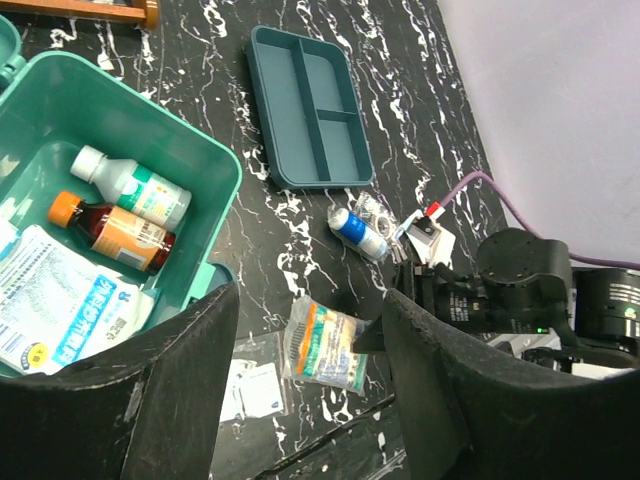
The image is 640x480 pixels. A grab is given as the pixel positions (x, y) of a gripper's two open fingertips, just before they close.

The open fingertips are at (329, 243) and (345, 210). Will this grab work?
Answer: Yes

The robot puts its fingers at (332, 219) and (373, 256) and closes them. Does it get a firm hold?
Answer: No

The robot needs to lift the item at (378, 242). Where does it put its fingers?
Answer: [[339, 259], [366, 218]]

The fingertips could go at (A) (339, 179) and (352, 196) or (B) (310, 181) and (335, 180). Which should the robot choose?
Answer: A

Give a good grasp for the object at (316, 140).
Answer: [[298, 133], [324, 134]]

